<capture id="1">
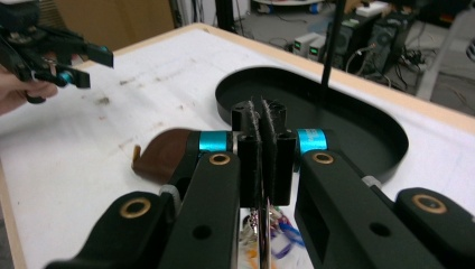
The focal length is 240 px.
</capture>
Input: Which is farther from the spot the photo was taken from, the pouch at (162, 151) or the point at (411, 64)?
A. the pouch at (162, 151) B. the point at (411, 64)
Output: B
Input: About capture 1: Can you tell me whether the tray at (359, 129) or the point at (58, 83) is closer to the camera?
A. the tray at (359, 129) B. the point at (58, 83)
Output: B
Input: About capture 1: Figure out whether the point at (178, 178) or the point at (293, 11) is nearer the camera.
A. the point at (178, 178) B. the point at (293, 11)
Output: A
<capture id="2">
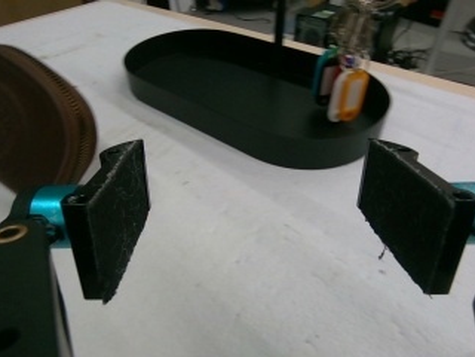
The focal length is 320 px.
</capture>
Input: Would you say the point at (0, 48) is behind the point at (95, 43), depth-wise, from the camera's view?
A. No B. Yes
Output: A
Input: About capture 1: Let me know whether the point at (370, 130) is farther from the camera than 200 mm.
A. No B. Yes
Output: B
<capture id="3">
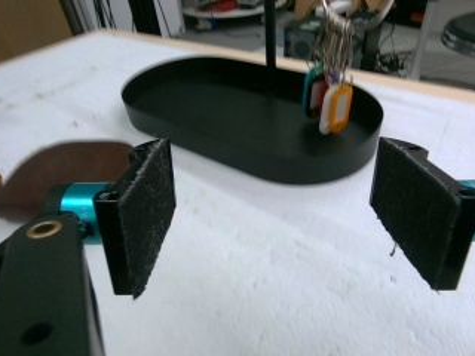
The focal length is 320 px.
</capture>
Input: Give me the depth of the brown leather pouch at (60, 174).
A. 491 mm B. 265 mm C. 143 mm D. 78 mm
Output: B
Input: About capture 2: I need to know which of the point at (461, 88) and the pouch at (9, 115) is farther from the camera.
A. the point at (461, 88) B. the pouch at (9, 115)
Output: A
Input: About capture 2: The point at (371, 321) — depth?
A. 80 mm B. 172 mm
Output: B
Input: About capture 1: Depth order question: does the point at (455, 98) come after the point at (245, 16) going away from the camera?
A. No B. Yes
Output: A
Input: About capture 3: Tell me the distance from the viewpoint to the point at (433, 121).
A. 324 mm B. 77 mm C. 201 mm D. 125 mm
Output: A
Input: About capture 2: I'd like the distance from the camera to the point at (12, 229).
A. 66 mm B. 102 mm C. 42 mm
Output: A
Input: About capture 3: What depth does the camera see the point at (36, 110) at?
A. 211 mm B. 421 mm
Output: B
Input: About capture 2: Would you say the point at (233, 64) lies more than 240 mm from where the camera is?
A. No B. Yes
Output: B
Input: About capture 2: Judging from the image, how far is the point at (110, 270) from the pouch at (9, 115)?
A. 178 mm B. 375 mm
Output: A
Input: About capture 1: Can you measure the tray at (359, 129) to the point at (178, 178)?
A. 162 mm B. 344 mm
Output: B
